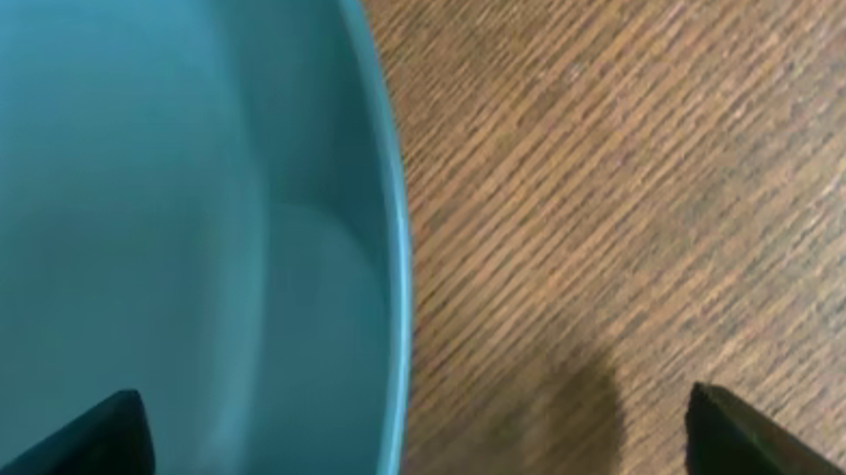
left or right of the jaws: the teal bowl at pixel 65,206 left
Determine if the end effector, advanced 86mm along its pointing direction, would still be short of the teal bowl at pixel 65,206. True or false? false
